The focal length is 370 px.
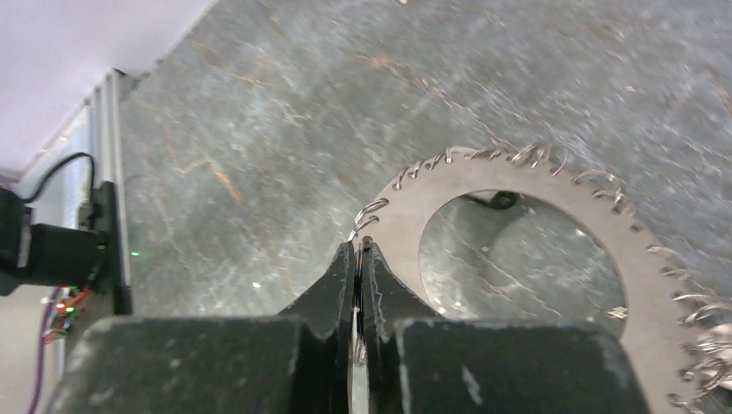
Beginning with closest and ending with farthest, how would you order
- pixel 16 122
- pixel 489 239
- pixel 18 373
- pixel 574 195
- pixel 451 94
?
pixel 574 195
pixel 489 239
pixel 451 94
pixel 18 373
pixel 16 122

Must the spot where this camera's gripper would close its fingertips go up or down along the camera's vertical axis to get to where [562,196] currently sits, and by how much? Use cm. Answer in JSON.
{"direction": "up", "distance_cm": 2.3}

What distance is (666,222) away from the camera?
0.564 feet

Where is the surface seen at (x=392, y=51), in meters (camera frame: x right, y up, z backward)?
(0.022, 0.121, -0.287)

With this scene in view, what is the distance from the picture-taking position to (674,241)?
169mm

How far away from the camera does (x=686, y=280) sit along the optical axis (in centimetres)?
16.1

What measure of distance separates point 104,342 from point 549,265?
0.200 metres

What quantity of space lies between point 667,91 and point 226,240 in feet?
1.046

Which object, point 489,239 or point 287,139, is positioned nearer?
point 489,239

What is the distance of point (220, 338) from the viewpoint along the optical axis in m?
0.033

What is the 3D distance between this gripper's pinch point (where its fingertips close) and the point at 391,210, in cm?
2.8

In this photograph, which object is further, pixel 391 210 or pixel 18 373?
pixel 18 373

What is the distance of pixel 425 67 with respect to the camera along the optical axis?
0.267m

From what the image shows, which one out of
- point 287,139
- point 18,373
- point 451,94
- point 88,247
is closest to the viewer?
point 451,94

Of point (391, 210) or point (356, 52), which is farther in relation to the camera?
point (356, 52)

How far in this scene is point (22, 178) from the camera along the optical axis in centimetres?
64.3

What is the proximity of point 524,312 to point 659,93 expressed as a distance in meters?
0.131

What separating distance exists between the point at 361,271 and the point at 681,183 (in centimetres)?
16.1

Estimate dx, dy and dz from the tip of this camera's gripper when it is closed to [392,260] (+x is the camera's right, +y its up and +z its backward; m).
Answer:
(0.013, -0.006, -0.008)

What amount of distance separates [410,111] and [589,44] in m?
0.112

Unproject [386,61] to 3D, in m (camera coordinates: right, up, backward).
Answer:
(0.017, 0.113, -0.287)

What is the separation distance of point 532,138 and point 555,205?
0.045 m

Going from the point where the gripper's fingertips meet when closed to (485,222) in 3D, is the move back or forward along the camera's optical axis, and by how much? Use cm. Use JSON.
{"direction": "forward", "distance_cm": 6.6}

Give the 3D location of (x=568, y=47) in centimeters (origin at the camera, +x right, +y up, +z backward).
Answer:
(12.0, 9.5, -21.8)

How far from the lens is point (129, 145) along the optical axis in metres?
0.470

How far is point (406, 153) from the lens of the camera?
25.6 centimetres

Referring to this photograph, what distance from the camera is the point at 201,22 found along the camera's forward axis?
46.0cm
